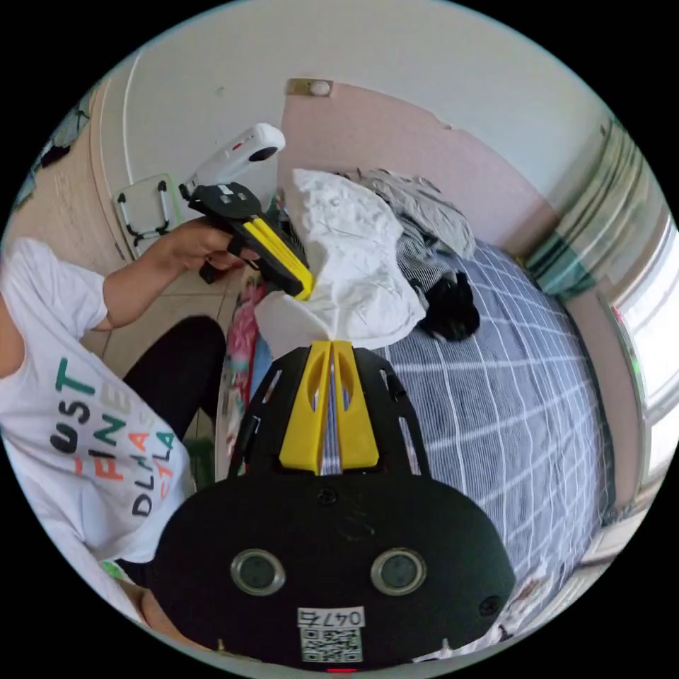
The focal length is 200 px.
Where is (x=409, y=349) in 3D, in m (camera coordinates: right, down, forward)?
(0.167, 0.010, 0.454)

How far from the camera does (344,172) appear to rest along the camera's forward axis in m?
0.70

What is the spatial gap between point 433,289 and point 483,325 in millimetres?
257

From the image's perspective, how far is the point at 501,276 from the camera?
0.80 meters

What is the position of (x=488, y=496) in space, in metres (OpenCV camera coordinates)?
(0.369, 0.371, 0.316)

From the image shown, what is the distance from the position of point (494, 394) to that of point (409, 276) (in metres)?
0.40

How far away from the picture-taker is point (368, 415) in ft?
0.24

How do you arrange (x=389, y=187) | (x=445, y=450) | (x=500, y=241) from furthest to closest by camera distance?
(x=500, y=241) > (x=389, y=187) > (x=445, y=450)

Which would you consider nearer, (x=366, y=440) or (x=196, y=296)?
(x=366, y=440)

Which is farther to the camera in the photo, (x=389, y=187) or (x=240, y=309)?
(x=389, y=187)

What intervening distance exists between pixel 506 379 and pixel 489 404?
13.8 centimetres

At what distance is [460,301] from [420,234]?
9.29 inches

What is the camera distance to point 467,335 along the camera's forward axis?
0.48 m

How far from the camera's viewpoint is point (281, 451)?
61mm

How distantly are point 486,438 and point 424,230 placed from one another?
0.61m

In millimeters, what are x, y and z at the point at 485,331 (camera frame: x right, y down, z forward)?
(486, -46, 552)

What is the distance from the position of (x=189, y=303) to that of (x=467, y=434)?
149.7cm

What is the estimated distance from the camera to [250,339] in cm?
39.1

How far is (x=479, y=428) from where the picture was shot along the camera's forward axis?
1.292ft

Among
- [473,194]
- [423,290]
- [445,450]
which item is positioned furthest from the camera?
[473,194]

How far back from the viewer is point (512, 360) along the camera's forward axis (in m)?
0.52

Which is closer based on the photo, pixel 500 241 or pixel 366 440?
pixel 366 440

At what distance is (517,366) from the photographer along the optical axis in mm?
516
